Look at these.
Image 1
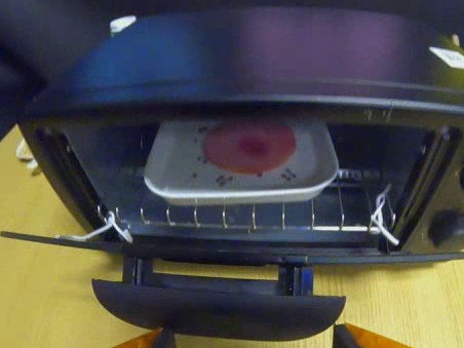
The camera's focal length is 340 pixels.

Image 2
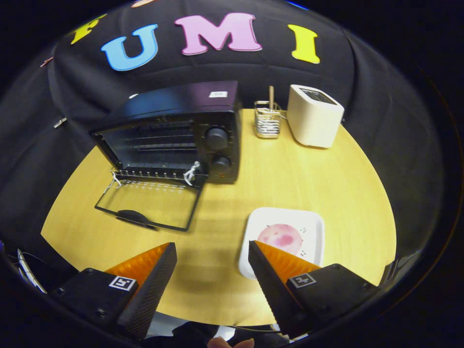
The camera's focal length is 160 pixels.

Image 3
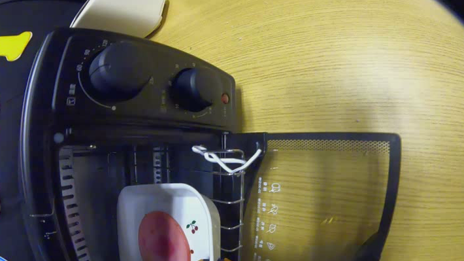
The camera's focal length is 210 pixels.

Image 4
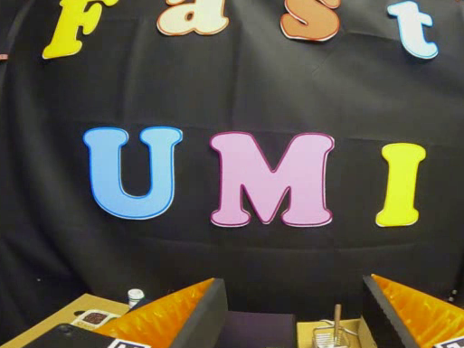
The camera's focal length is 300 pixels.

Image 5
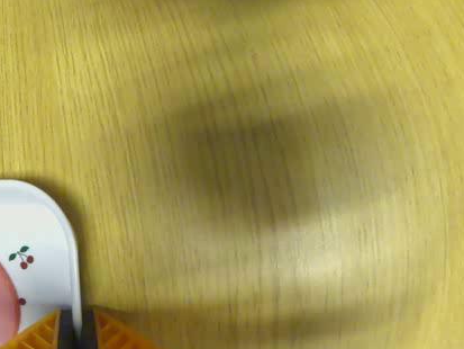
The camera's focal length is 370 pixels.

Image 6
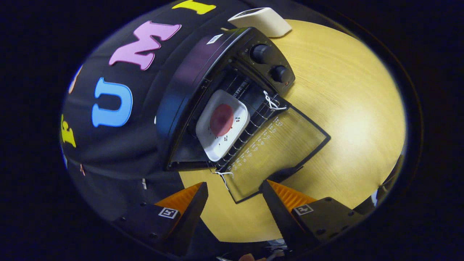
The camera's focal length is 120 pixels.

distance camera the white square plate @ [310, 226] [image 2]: 274 mm
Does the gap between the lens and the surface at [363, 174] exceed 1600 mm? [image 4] no
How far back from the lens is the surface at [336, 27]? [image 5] 154 mm
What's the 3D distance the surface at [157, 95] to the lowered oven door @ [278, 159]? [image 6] 672 mm
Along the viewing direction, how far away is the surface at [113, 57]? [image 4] 834 mm
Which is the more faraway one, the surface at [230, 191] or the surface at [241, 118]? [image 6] the surface at [230, 191]
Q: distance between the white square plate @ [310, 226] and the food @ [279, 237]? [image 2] 71 mm
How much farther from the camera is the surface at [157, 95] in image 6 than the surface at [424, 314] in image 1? 293 mm
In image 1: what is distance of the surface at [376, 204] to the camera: 243 mm
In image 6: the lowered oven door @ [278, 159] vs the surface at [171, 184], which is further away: the surface at [171, 184]
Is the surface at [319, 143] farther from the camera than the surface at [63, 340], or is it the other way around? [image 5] the surface at [319, 143]
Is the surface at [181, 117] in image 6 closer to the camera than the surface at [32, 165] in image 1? yes
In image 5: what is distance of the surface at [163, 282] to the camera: 152 mm
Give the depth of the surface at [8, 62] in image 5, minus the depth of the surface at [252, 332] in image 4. -299 mm
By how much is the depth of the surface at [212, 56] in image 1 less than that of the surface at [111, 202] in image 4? 669 mm
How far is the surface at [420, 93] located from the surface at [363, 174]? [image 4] 381 mm
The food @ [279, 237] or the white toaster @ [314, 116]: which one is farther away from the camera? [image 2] the white toaster
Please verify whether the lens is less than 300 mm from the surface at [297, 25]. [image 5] yes
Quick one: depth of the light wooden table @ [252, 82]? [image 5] 154 mm
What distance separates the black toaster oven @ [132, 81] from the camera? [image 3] 106 mm
